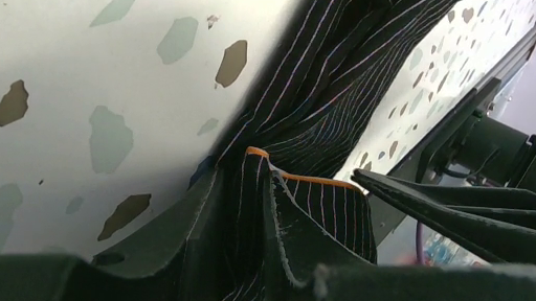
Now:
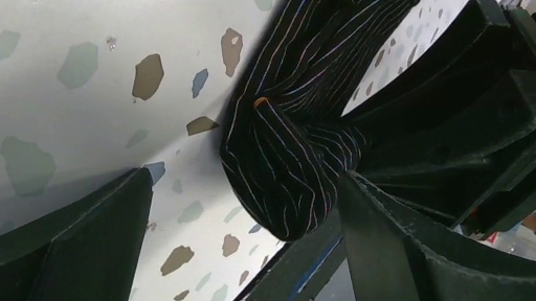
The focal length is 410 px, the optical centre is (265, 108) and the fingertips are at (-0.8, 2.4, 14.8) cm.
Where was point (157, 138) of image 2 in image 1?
[224, 130]
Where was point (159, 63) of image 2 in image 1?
[245, 50]
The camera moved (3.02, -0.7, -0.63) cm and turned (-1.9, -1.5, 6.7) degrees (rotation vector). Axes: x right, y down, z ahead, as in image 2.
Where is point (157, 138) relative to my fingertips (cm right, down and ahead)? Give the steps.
Same point in image 1: (224, 130)
Lens distortion: small
Corrected for the turn = (224, 130) rotated by (1.9, 1.5, -6.7) degrees = (237, 120)
Shift in x = 237 - 157 = 80 px
Pixels from centre = 237 - 265 = -28 px
Depth = (focal length * move right - pixels from centre * move ahead) / shift = (410 * 3.02 - (-28) * (-0.63)) / 80 = (1238.2 - 17.64) / 80 = 1220.56 / 80 = 15.3 cm
Right of the camera = (x - centre x) * depth / focal length = (157 - 265) * 15.3 / 410 = -4.0 cm
Down from the camera = (y - centre y) * depth / focal length = (138 - 108) * 15.3 / 410 = 1.1 cm
From the fingertips = (right, down, depth) - fingertips = (-4.0, 1.1, 15.3) - (-0.8, 2.4, 14.8) = (-3.2, -1.3, 0.5) cm
Between the fingers? maybe
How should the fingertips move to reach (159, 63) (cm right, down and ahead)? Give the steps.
Same point in image 1: (245, 50)
Lens distortion: small
Corrected for the turn = (245, 50) rotated by (1.9, 1.5, -6.7) degrees = (248, 38)
Shift in x = 248 - 159 = 89 px
Pixels from centre = 248 - 265 = -17 px
Depth = (focal length * move right - pixels from centre * move ahead) / shift = (410 * 3.02 - (-17) * (-0.63)) / 89 = (1238.2 - 10.71) / 89 = 1227.49 / 89 = 13.8 cm
Right of the camera = (x - centre x) * depth / focal length = (159 - 265) * 13.8 / 410 = -3.6 cm
Down from the camera = (y - centre y) * depth / focal length = (63 - 108) * 13.8 / 410 = -1.5 cm
From the fingertips = (right, down, depth) - fingertips = (-3.6, -1.5, 13.8) - (-0.8, 2.4, 14.8) = (-2.8, -3.9, -1.0) cm
Between the fingers? no
